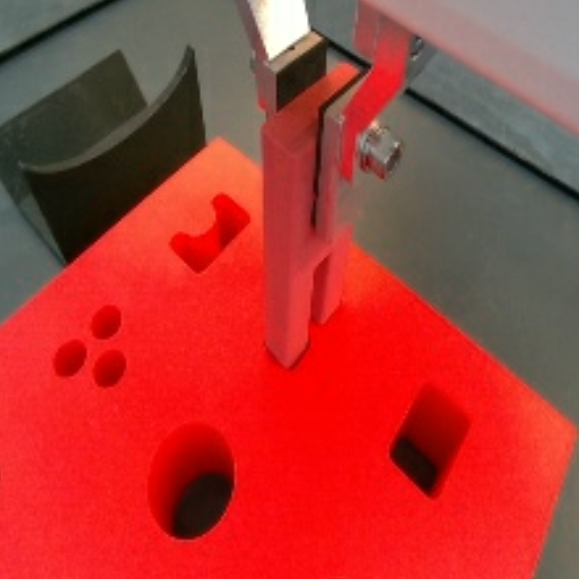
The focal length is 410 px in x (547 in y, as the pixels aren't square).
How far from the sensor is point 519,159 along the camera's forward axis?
329 mm

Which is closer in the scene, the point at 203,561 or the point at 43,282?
the point at 203,561

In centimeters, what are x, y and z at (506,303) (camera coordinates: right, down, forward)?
(14.3, 0.7, 27.1)

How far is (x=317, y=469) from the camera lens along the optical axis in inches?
6.72

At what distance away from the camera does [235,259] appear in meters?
0.220

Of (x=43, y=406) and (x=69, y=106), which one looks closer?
(x=43, y=406)

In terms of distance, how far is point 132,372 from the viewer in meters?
0.189

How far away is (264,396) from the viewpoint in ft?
0.607

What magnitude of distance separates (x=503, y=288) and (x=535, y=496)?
13.4 cm

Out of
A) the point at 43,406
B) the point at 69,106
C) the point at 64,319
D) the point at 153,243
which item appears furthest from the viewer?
the point at 69,106

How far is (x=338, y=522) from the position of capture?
16.2 cm

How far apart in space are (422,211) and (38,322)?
0.253 m

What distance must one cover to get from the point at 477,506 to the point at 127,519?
0.453 feet

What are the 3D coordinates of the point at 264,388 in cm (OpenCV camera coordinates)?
(-1.1, 3.3, 18.7)

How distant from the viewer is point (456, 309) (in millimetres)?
269

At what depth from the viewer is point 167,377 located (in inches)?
7.40

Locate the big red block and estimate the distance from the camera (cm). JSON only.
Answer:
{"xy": [117, 464], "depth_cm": 17.0}

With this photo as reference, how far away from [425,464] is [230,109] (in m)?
0.266
